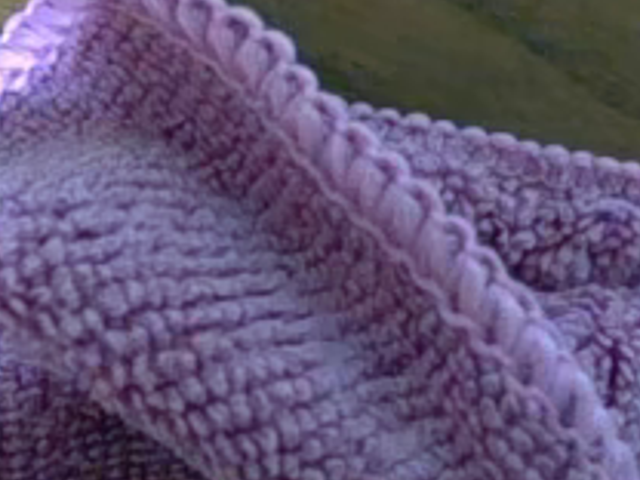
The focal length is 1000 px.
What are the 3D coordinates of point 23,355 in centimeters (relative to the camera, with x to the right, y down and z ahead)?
(-2.2, 0.9, 7.5)

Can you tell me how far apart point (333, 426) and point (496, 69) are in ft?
0.156

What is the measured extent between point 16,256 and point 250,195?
19 mm

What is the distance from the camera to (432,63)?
102 mm

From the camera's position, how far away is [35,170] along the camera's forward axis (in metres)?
0.076

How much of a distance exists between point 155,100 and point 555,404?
4.0cm

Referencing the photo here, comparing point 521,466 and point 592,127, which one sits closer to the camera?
point 521,466

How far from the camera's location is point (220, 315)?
7.4 centimetres

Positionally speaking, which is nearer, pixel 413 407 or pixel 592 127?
pixel 413 407

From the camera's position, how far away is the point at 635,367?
95 mm

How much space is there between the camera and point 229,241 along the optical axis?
78 mm

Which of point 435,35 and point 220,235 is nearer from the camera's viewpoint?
point 220,235

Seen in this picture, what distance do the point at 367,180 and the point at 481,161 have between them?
0.023 m

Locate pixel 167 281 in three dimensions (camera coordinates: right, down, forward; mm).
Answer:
(-11, 3, 73)

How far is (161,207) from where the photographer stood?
0.251 feet

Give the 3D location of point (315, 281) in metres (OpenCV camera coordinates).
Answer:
(0.000, 0.003, 0.078)

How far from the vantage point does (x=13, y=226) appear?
0.234ft

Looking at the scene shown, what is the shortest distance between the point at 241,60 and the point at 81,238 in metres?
0.019

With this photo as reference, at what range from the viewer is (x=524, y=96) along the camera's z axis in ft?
0.350

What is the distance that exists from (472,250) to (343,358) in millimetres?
13

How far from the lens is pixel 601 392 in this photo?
3.70 inches
